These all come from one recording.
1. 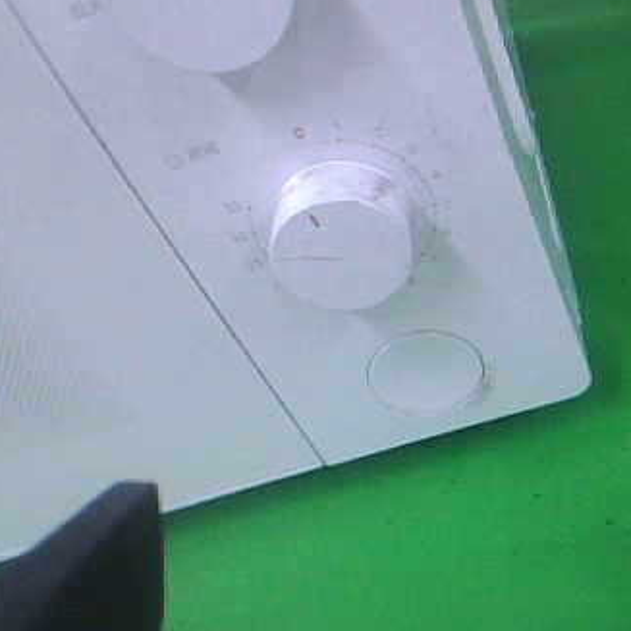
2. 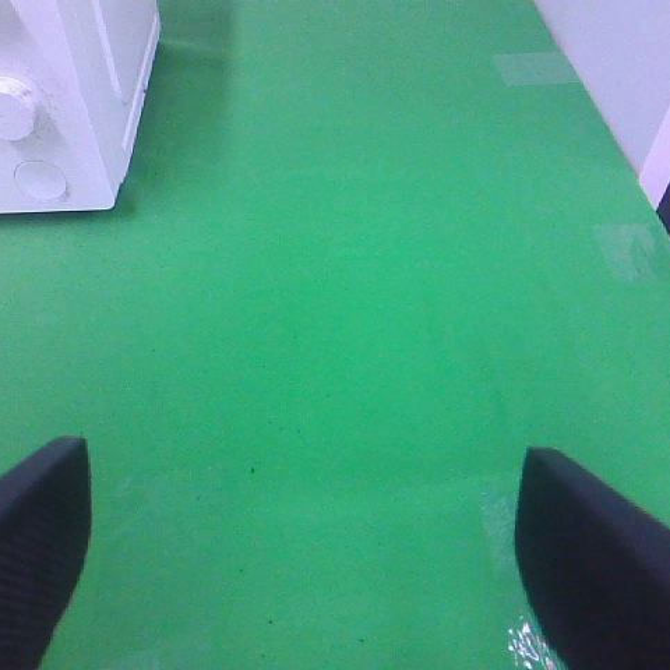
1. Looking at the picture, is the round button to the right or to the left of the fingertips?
left
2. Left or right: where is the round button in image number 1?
right
